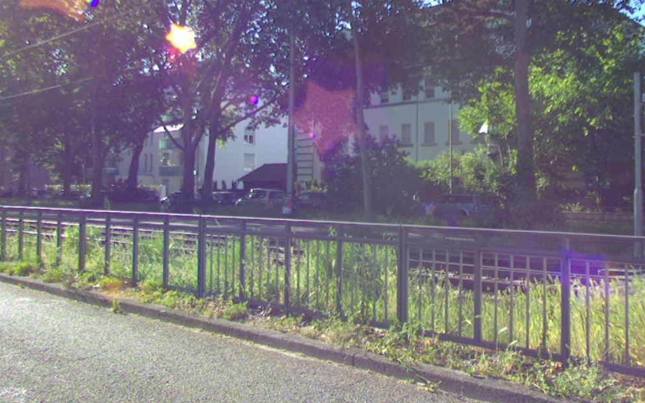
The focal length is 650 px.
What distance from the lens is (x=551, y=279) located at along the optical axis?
10.7 m

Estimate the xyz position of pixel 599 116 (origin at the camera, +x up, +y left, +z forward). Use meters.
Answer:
(4.61, -15.45, 35.12)

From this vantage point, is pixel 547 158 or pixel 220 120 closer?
pixel 547 158

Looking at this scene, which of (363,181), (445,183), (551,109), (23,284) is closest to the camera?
(23,284)

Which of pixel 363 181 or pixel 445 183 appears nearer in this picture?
pixel 363 181

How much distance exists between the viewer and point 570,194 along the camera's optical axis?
41.6m

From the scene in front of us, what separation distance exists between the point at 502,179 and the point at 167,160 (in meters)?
43.8

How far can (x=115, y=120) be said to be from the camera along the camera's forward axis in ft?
147

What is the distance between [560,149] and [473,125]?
20.8 feet

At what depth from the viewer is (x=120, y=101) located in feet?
153

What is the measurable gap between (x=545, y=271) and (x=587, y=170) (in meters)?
27.2

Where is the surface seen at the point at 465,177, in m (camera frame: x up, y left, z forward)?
(1.61, -9.92, 44.36)

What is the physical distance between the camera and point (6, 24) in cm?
3265

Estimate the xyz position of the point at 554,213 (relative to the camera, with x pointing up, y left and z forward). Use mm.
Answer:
(-397, -7955, 21806)

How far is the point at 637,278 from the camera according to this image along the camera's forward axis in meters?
10.2

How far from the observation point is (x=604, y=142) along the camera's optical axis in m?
36.1

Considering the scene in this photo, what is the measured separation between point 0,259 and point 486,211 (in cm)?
1937

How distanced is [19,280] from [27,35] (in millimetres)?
29385

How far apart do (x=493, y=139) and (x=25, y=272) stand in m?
37.9

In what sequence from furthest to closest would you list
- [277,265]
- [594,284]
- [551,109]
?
[551,109] → [594,284] → [277,265]

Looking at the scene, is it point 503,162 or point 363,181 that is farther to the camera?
point 503,162

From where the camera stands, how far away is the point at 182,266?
8857 mm

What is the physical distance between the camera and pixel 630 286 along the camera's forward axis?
902cm
